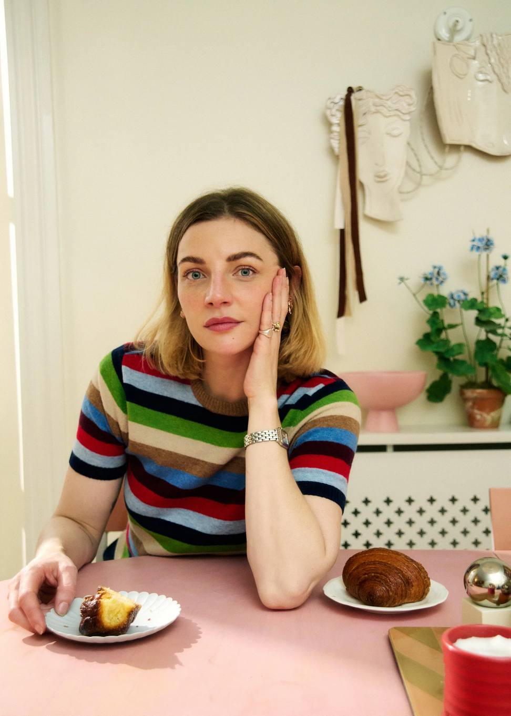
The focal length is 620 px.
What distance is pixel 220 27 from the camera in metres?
2.43

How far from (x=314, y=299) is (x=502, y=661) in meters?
0.92

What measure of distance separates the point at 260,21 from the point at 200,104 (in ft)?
1.30

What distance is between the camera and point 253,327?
115 centimetres

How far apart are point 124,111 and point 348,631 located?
2240 mm

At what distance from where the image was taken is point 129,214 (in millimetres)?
2451

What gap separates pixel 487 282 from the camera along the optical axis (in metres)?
2.30

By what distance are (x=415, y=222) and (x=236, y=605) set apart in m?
1.93

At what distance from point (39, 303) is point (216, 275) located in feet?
4.55

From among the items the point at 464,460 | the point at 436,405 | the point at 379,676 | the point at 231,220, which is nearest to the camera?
the point at 379,676

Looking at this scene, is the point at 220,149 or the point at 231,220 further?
the point at 220,149

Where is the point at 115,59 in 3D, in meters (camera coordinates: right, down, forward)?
(-0.55, -1.18, 2.44)

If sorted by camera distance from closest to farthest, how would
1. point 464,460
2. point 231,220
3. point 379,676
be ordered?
point 379,676 → point 231,220 → point 464,460

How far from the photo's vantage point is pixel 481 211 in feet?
7.93

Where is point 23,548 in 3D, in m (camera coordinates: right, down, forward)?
(-0.82, 0.67, 2.19)

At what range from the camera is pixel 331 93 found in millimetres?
2422

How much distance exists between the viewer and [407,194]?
241cm

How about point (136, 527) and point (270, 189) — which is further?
point (270, 189)

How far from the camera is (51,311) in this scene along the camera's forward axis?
7.63 feet

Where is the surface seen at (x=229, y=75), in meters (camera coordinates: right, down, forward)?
(-0.10, -1.11, 2.44)

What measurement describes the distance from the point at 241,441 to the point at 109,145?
5.70 ft

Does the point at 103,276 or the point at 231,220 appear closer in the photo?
the point at 231,220

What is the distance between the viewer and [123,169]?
96.5 inches
